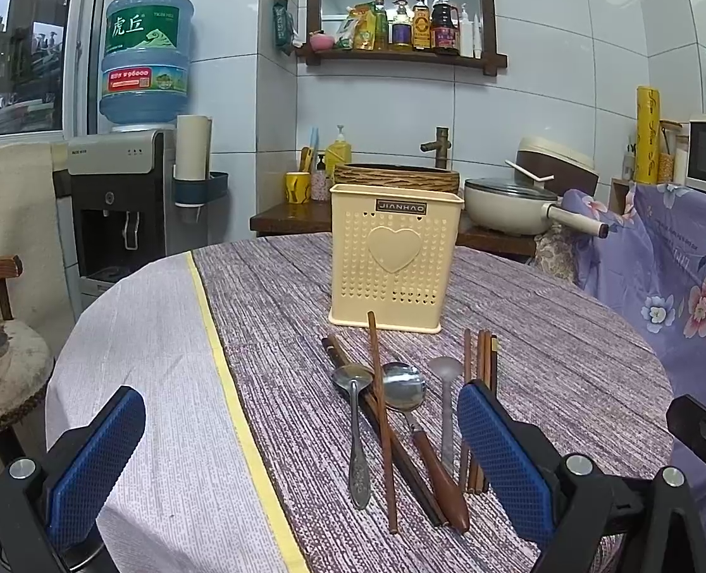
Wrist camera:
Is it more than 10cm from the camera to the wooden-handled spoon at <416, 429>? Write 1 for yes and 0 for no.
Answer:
1
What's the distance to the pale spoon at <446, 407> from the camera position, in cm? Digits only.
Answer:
30.8
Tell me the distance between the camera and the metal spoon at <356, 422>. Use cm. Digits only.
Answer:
27.4
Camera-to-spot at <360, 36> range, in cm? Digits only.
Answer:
114.5
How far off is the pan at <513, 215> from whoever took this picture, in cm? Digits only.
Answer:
93.5
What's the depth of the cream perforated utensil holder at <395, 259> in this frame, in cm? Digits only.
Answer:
41.1
